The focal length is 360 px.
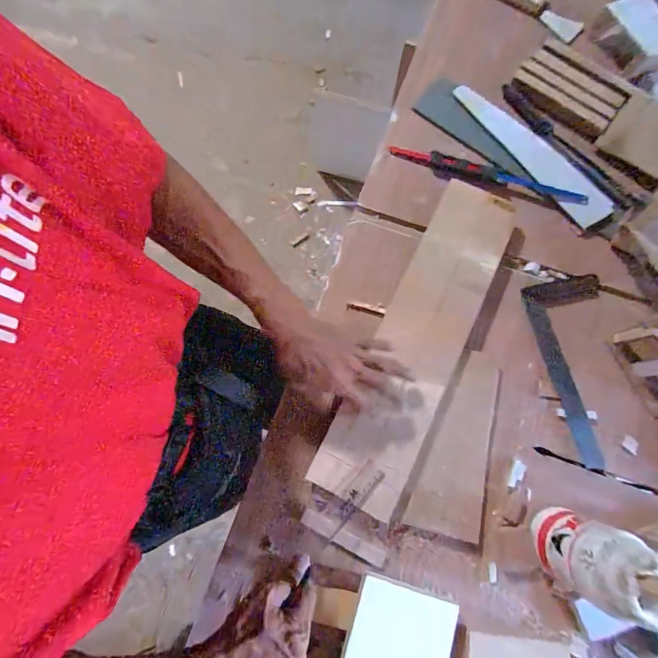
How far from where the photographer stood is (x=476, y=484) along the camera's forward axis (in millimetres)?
451

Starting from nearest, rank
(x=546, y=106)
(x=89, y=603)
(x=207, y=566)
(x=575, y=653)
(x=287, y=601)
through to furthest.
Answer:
1. (x=89, y=603)
2. (x=287, y=601)
3. (x=575, y=653)
4. (x=546, y=106)
5. (x=207, y=566)

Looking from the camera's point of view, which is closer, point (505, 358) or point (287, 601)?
point (287, 601)

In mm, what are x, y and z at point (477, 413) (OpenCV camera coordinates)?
(196, 111, 475)

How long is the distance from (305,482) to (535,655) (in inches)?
13.09

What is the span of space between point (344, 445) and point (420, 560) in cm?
17.4

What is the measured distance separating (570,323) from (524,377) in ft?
0.346

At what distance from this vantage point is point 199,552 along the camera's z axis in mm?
1127

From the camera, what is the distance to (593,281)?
51.4 cm

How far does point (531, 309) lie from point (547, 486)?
0.237 meters

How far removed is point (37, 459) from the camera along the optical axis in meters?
0.269

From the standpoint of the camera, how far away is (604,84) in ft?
1.932

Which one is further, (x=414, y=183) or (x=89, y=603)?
(x=414, y=183)

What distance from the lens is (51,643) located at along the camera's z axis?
0.230m

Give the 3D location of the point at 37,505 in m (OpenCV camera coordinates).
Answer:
(-0.212, 0.128, 0.260)

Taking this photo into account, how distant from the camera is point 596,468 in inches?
18.65

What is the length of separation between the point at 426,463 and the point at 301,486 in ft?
0.517

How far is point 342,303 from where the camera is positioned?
1.715 ft

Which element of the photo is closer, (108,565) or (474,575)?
(108,565)

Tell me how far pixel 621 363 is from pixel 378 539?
40.3 cm

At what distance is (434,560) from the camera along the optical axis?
1.462 ft

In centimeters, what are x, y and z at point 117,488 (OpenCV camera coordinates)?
(-17.3, 13.0, 29.3)

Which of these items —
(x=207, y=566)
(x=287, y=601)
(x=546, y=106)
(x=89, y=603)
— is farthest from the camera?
(x=207, y=566)
